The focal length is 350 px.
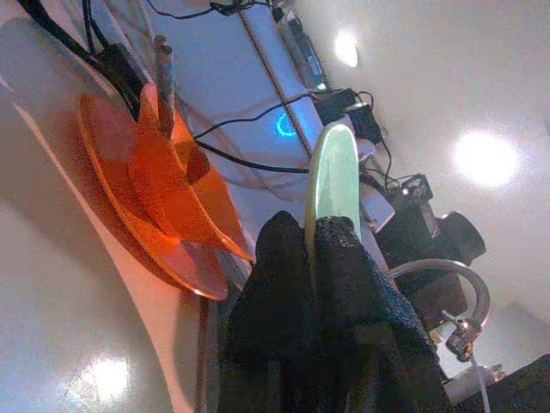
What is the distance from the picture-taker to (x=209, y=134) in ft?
1.759

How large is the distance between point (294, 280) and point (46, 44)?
0.340 meters

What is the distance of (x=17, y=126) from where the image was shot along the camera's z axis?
0.195 m

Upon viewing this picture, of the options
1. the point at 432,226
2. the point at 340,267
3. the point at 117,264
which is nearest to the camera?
the point at 340,267

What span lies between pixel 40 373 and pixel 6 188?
8.7 centimetres

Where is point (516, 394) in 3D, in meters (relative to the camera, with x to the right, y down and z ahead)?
(0.398, 0.299, 0.570)

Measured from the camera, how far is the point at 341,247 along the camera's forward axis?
74 mm

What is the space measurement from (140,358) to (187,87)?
41.0 cm

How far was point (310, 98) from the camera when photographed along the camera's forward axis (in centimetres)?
52.1

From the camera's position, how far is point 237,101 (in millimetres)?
521

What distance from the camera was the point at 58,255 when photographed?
0.556 feet

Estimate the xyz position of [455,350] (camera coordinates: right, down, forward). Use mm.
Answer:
(234, 180, 450)

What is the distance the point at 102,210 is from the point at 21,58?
0.404 ft

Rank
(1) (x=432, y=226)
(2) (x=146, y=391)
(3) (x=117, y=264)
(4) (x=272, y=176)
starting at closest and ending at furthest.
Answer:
(2) (x=146, y=391), (3) (x=117, y=264), (4) (x=272, y=176), (1) (x=432, y=226)

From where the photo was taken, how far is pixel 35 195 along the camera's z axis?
0.178 metres

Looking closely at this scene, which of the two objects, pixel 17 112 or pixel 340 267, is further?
pixel 17 112

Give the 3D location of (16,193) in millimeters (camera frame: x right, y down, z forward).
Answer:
(-125, -9, 167)

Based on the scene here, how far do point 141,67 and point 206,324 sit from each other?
36.3cm

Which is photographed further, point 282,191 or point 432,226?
point 432,226

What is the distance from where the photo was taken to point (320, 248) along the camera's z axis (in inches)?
3.00

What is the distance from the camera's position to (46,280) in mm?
155

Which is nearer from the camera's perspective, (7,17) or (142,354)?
(142,354)

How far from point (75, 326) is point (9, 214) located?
0.058 m
